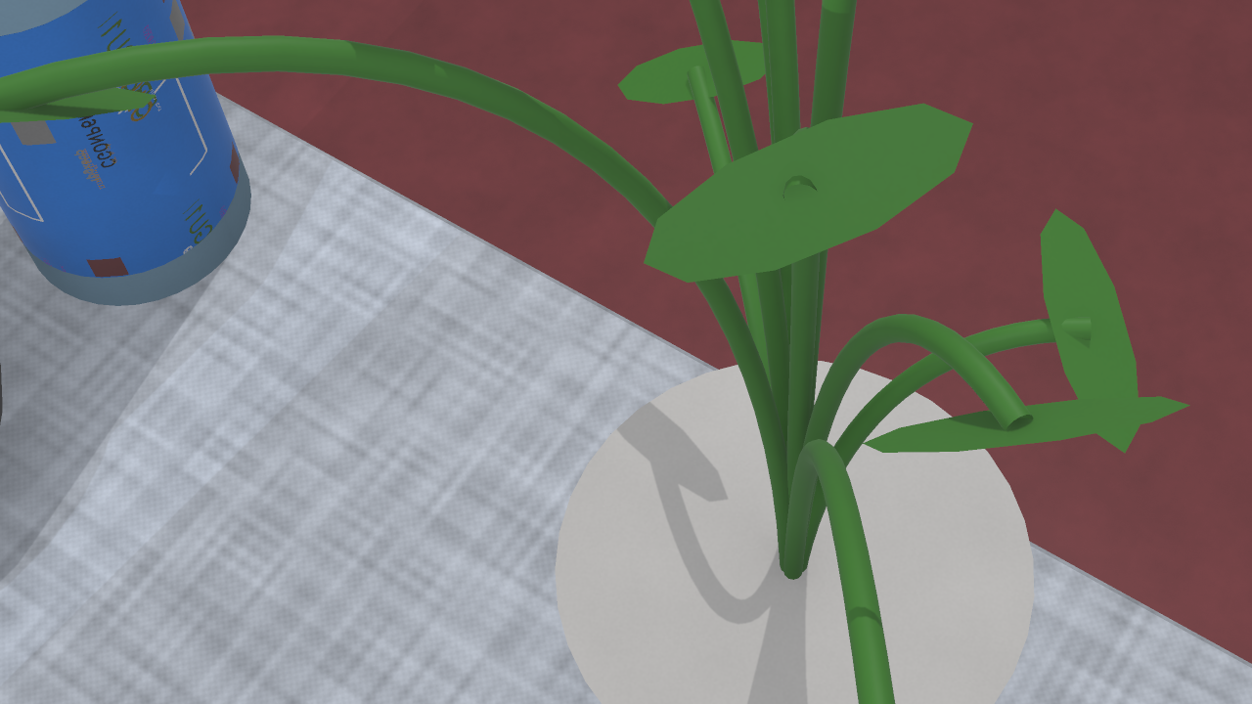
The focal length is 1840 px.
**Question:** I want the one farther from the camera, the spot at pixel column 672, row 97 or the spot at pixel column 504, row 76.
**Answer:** The spot at pixel column 504, row 76

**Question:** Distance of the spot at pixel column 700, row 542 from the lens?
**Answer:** Approximately 38.8 centimeters

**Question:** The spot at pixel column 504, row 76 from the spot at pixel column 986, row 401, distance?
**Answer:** Approximately 154.8 centimeters

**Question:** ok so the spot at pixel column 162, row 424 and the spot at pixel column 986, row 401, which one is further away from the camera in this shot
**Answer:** The spot at pixel column 162, row 424

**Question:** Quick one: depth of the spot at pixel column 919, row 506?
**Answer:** Approximately 38.9 centimeters

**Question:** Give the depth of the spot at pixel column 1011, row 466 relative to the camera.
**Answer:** Approximately 150.7 centimeters

